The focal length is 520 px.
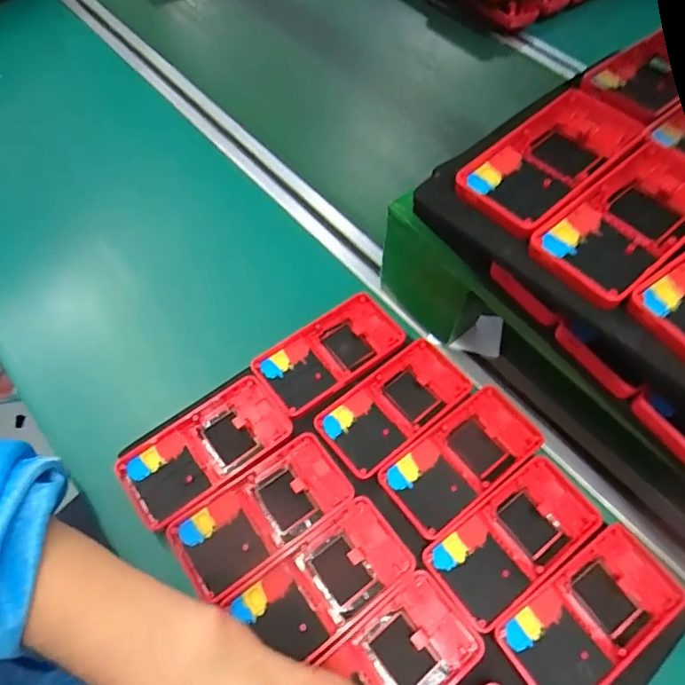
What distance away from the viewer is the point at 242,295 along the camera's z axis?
1204 millimetres

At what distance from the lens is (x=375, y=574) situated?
13.86 inches

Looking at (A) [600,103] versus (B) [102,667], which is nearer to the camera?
(B) [102,667]

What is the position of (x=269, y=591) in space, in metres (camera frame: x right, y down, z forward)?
(-0.048, 0.164, 0.344)

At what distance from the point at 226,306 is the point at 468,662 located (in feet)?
3.327

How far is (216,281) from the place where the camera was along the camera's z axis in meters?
1.192

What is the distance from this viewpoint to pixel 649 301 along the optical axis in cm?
28.8

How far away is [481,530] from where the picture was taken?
36.8 cm

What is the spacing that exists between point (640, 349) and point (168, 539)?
1.053 ft

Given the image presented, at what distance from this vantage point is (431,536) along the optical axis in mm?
363

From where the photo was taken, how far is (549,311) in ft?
1.106

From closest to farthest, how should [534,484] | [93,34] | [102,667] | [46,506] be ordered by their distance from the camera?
[102,667]
[46,506]
[534,484]
[93,34]

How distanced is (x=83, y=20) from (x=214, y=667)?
83.3cm

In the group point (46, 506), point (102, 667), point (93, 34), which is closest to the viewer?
point (102, 667)

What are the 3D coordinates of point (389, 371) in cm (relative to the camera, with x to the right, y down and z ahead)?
(3.9, 2.4, 43.3)

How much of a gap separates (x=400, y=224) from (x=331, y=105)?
3.316ft

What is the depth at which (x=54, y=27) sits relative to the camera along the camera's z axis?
2.438ft

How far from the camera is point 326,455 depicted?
399mm

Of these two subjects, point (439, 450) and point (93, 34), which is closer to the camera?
point (439, 450)

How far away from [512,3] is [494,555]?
0.809 meters

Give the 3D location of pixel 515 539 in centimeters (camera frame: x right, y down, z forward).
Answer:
(12.4, 14.1, 37.2)

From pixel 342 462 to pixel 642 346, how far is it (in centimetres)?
21.7
